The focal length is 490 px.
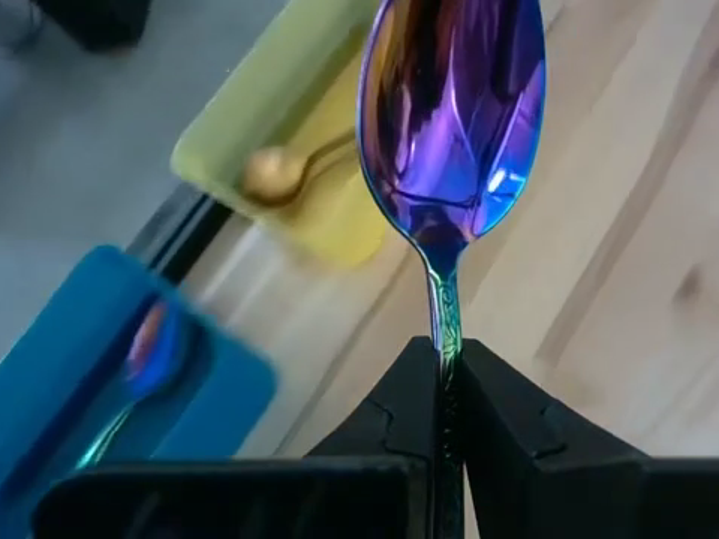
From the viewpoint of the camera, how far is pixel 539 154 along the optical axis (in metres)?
0.284

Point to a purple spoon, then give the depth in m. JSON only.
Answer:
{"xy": [451, 111], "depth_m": 0.096}

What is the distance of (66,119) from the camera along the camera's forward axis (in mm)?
2062

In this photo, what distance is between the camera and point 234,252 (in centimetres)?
34.2

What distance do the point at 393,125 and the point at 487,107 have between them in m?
0.019

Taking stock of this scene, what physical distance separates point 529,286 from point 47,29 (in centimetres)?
288.3

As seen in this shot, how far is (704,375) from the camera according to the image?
0.209 m

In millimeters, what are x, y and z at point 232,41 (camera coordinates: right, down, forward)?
(-473, -862, 1876)

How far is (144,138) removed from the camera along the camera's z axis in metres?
1.836

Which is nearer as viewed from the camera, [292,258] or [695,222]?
[695,222]

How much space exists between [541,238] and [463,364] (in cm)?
19.7

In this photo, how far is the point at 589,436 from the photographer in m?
0.061

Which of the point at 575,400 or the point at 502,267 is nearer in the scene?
the point at 575,400

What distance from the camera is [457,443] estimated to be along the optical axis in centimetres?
9.0

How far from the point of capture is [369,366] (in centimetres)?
27.3

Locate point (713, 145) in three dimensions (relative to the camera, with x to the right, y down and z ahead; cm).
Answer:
(19.3, -6.7, 24.7)

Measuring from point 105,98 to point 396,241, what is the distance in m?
2.121

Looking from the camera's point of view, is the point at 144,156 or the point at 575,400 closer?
the point at 575,400
